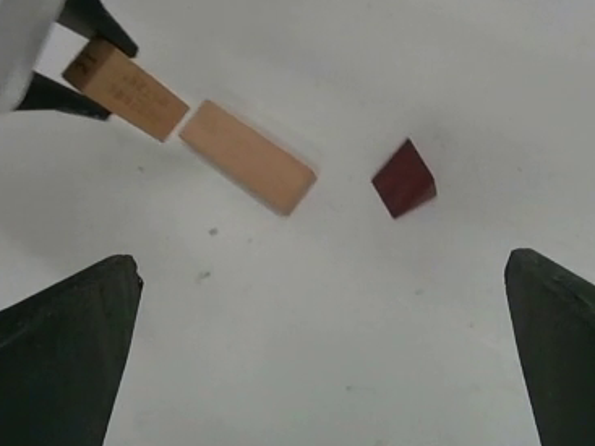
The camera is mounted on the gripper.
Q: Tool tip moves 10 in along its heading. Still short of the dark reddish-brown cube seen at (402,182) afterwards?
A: No.
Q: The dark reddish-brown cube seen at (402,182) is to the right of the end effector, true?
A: Yes.
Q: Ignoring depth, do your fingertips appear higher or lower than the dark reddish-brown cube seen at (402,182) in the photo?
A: In the photo, the fingertips appear lower than the dark reddish-brown cube seen at (402,182).
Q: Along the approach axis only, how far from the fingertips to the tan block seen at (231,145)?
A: I'd say 19.0 cm.
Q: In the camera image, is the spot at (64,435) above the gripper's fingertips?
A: No.
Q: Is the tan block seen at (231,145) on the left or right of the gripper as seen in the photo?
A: That's left.
